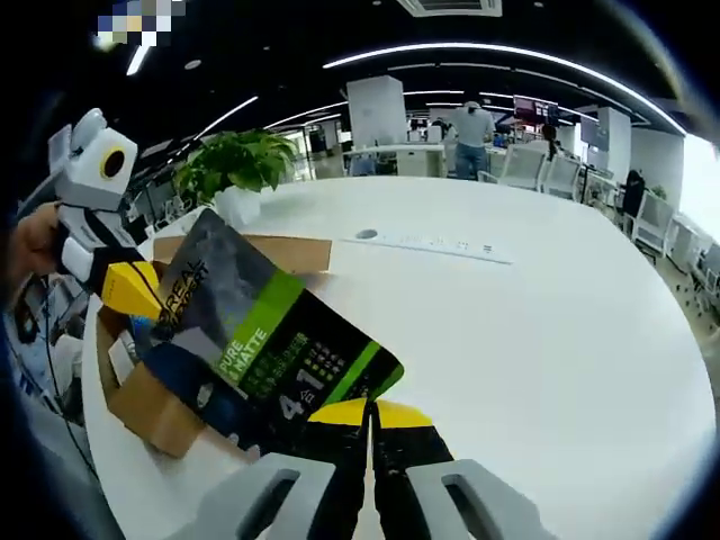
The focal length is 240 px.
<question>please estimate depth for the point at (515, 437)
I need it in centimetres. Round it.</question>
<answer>12</answer>
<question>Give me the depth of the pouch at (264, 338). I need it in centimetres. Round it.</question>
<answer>11</answer>
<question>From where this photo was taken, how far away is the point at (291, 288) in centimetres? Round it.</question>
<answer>12</answer>
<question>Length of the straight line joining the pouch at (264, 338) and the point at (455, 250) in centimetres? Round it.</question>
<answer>31</answer>
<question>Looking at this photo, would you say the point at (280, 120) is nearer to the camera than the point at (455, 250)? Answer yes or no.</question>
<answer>No.</answer>
